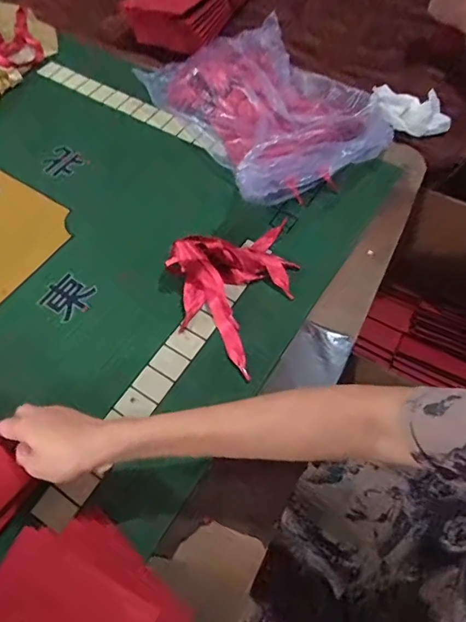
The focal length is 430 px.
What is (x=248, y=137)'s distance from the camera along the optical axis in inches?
24.88

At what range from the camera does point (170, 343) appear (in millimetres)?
521

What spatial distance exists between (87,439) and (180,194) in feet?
1.481

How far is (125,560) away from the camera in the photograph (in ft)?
1.231

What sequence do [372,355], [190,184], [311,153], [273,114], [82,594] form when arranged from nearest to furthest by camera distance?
1. [82,594]
2. [311,153]
3. [273,114]
4. [190,184]
5. [372,355]

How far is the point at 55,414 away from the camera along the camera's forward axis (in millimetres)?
400

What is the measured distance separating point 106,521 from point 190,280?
28.4 cm

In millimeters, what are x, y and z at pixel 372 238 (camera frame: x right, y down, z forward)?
(208, -107, 647)

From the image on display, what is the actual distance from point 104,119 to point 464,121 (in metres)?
0.545

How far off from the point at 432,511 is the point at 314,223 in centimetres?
42.2

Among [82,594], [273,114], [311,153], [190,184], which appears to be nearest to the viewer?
[82,594]

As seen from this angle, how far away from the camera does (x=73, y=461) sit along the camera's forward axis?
36.0cm

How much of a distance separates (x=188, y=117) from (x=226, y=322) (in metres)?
0.343

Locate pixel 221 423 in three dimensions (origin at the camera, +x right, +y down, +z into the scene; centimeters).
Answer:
(-1.0, 9.4, 36.3)

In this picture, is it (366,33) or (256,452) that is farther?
(366,33)

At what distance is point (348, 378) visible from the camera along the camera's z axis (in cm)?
68.8

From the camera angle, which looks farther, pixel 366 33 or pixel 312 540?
pixel 366 33

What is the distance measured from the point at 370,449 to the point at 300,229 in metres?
0.404

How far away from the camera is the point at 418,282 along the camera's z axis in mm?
846

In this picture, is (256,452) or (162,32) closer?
(256,452)

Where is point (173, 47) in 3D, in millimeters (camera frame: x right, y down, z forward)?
(-104, -460, 762)

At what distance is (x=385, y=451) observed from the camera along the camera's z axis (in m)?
0.365

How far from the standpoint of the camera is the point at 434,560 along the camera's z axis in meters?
0.485
